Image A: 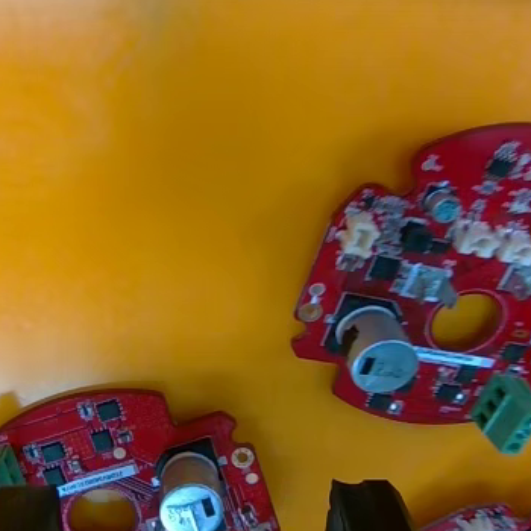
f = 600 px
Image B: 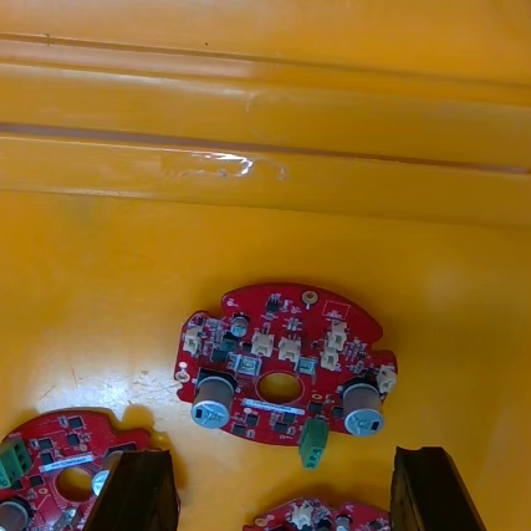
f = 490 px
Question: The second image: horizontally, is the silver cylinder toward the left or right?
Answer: right

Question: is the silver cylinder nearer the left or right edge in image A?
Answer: right

